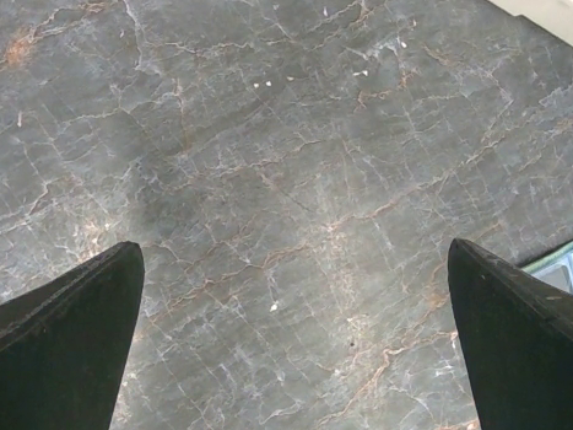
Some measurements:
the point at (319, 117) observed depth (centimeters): 31.8
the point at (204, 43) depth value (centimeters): 29.9
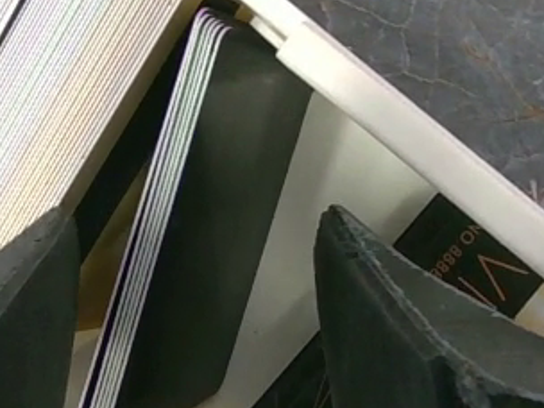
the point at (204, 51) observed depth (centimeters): 13.1
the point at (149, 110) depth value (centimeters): 14.3
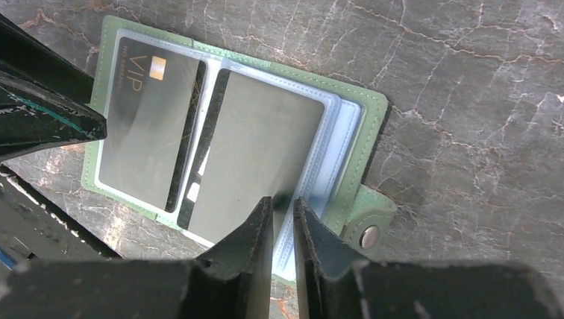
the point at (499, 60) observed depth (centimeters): 12.9
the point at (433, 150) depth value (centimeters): 14.1
